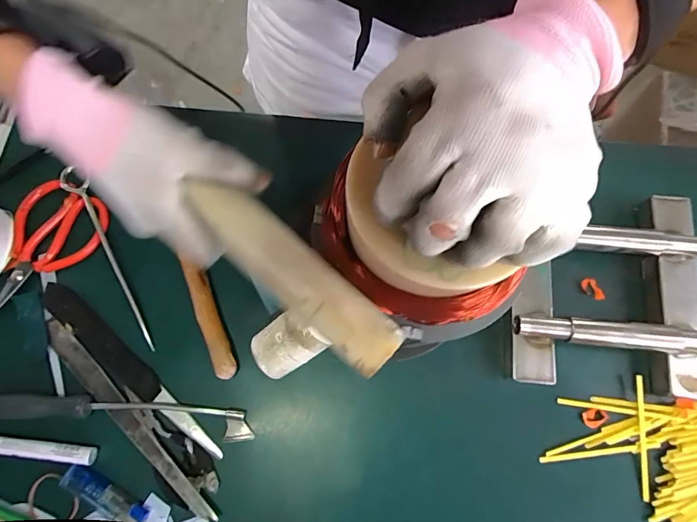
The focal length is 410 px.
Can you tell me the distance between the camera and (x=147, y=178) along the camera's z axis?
0.810 feet

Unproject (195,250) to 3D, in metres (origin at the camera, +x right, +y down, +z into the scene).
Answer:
(-0.104, -0.007, 0.277)

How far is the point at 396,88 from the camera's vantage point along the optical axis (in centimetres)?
18.7

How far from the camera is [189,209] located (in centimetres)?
26.2

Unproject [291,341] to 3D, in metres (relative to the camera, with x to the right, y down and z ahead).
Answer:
(-0.050, 0.070, 0.356)

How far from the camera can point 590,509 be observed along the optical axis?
0.378 meters

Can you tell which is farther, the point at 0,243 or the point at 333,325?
the point at 0,243

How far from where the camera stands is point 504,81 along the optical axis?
6.62 inches

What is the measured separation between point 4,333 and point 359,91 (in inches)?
17.70

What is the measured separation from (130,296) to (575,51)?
41.1 centimetres

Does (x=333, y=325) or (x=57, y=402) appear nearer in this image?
(x=333, y=325)

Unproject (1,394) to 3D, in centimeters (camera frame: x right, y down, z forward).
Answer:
(-33.1, 12.8, 38.2)

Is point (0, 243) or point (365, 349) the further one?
point (0, 243)

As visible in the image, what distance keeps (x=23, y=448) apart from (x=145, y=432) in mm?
105

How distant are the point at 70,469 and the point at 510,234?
0.428 m

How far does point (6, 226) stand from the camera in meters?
0.420

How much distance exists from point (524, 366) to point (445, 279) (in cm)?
21.9

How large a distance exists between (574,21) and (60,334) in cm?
47.5

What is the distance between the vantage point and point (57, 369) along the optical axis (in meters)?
0.394

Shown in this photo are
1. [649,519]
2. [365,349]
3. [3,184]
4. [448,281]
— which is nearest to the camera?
[448,281]

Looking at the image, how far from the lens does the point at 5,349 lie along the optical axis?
0.398m

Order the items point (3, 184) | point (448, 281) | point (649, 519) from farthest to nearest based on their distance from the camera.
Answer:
point (3, 184) → point (649, 519) → point (448, 281)

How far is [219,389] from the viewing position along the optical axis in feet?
1.312
